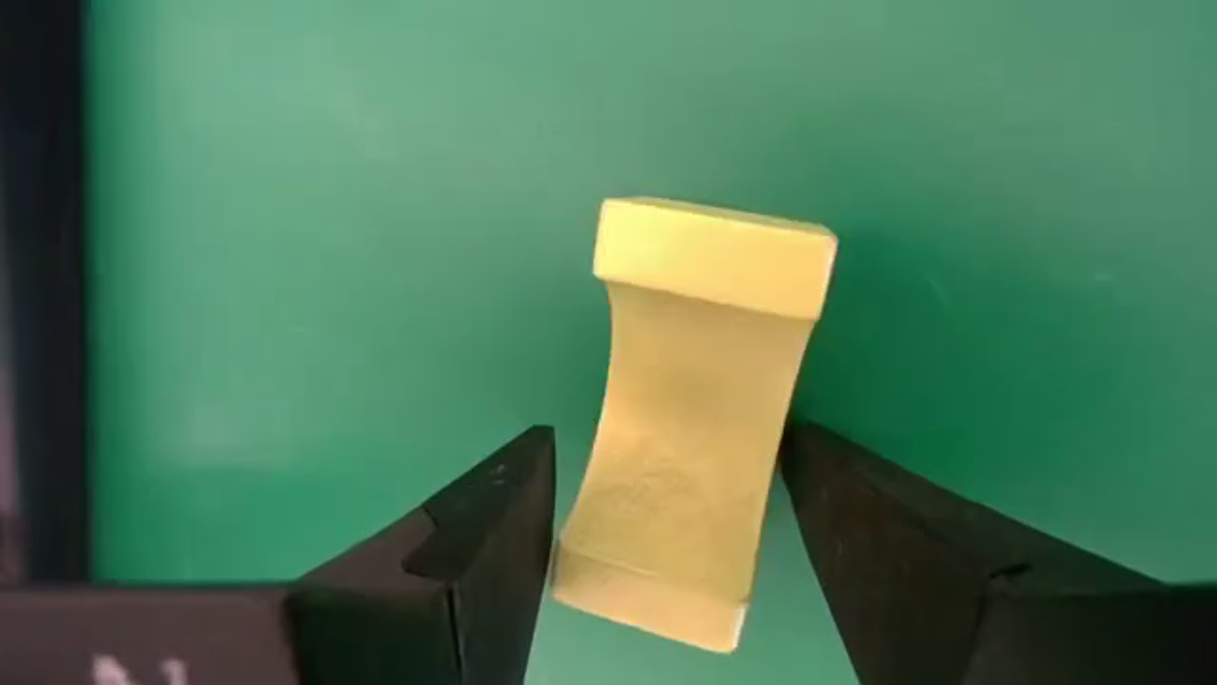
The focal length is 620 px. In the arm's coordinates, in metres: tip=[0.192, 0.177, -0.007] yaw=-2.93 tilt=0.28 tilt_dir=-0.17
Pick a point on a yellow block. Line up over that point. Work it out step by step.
Yellow block: pixel (689, 423)
Going straight down, the gripper lands at: (670, 455)
Offset right in the picture ~ 0.006 m
Offset up in the picture ~ 0.013 m
Picture right, in the arm's axes = (cos(yaw), sin(yaw)) = (cos(-2.93), sin(-2.93)) = (-0.978, -0.210)
Picture up, in the arm's axes = (-sin(yaw), cos(yaw)) = (0.210, -0.978)
Move = offset right * picture right + offset up * picture up = 0.006 * (-0.978, -0.210) + 0.013 * (0.210, -0.978) = (-0.003, -0.014) m
Goal = tip + move = (0.192, 0.177) + (-0.003, -0.014) = (0.189, 0.163) m
Length of the move = sqrt((-0.003)**2 + (-0.014)**2) = 0.014 m
Lined up to begin with (within 0.02 m)? 0.014 < 0.02, so yes
